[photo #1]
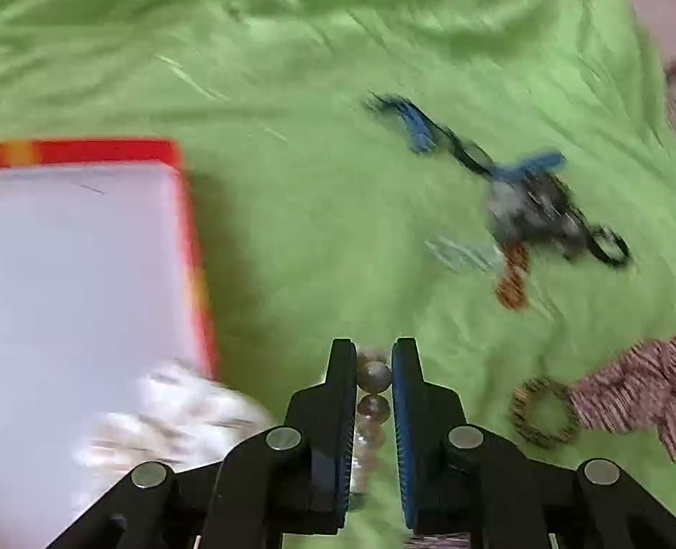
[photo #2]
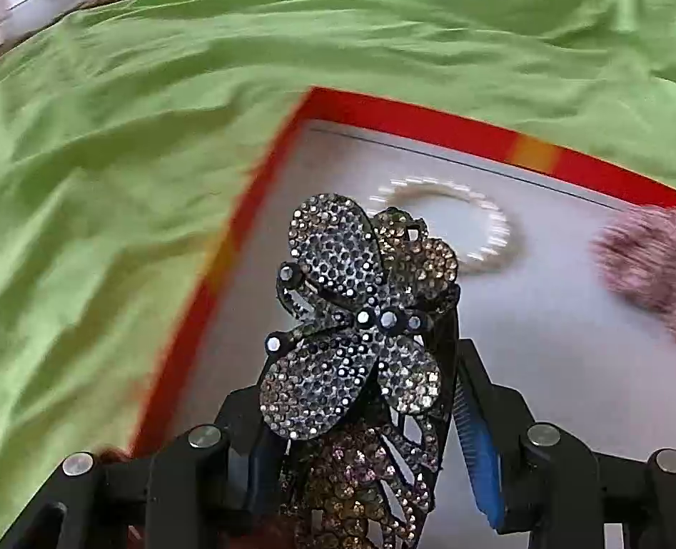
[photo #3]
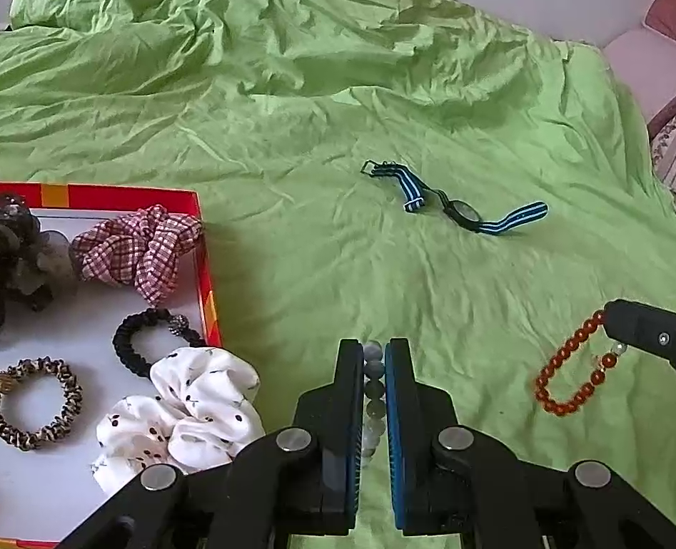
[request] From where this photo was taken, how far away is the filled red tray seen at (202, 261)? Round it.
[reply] Approx. 0.30 metres
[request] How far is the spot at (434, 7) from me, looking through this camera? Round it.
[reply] Approx. 0.58 metres
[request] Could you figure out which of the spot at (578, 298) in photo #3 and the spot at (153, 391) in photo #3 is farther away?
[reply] The spot at (578, 298) in photo #3
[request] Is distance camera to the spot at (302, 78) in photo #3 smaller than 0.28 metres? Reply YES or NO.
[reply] NO
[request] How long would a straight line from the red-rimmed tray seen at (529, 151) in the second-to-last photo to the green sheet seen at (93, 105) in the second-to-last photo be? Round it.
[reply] Approx. 0.28 metres
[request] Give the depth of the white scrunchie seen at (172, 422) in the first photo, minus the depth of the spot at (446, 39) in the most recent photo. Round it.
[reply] -0.41 metres
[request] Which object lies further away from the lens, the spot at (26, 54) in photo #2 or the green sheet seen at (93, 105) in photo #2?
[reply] The spot at (26, 54) in photo #2
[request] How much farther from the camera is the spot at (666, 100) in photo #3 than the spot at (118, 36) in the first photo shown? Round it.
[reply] 0.26 metres
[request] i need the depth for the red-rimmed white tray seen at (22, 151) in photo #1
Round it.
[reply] Approx. 0.25 metres
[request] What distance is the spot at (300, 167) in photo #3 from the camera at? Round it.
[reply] Approx. 0.46 metres
